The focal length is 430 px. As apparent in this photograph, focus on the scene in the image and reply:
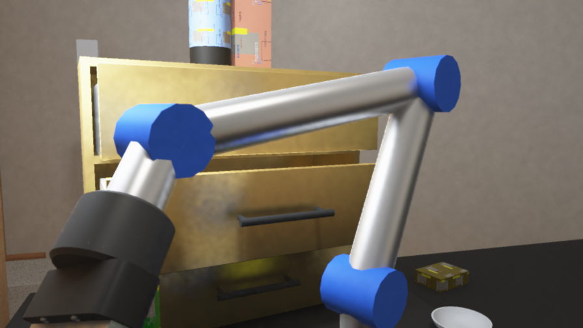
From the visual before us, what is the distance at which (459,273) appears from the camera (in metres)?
0.921

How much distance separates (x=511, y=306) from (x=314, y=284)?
0.387 m

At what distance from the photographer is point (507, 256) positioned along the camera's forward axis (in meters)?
1.121

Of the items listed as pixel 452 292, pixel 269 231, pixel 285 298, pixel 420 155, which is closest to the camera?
pixel 420 155

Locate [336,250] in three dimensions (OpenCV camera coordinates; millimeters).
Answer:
(83, 161, 802)

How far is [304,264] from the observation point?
77.4 cm

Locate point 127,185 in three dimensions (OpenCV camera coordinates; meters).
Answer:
(-0.111, 0.014, 0.291)

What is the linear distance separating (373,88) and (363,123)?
0.366 meters

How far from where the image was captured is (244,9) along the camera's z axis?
80.1cm

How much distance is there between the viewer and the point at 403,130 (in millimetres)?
420

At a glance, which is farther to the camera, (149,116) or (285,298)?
(285,298)

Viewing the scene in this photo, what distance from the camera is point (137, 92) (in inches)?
23.09

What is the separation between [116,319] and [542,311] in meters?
0.833

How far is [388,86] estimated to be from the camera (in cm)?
40.7

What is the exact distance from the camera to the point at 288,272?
761 mm

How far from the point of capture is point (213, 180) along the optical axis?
1.884 feet

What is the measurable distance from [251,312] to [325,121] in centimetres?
46.6

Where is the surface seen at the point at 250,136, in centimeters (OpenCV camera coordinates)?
(-3.3, -2.3, 35.5)

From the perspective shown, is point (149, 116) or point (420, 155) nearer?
point (149, 116)

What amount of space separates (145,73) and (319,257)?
1.419 feet

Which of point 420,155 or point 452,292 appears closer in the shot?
point 420,155

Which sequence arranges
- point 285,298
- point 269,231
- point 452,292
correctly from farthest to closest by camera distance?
1. point 452,292
2. point 285,298
3. point 269,231

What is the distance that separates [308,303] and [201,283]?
210 millimetres
